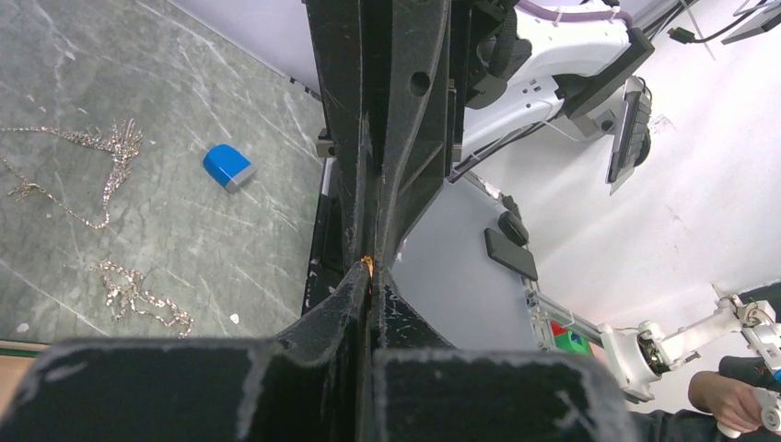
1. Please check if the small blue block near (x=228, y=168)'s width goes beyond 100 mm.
No.
